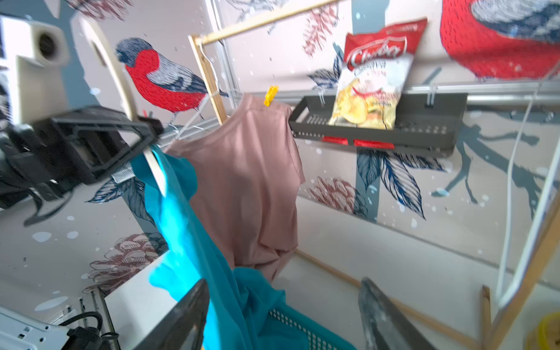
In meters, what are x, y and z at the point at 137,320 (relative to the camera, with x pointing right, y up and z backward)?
(-0.403, -0.383, -0.580)

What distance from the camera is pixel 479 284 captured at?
0.49m

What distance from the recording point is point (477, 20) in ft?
1.28

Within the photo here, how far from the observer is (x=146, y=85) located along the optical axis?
2.248ft

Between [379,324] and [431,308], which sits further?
[431,308]

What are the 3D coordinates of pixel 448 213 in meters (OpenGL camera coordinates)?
(0.493, -0.105, -0.589)

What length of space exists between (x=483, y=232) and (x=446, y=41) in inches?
18.62

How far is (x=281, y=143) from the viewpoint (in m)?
0.59

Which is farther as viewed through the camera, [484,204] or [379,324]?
[484,204]

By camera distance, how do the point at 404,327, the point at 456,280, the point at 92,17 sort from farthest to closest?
the point at 92,17, the point at 456,280, the point at 404,327

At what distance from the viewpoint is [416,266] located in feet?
1.84

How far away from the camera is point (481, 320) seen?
17.23 inches

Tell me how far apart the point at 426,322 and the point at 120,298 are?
2.811 feet

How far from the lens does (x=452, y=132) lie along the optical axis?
1.169 feet

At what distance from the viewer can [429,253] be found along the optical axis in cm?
58.6

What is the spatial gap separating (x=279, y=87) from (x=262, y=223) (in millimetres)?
478

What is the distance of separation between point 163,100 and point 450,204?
980 mm

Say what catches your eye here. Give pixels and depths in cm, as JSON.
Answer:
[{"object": "pink t-shirt", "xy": [248, 181], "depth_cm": 55.8}, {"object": "yellow clothespin", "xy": [270, 95], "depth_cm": 53.9}]
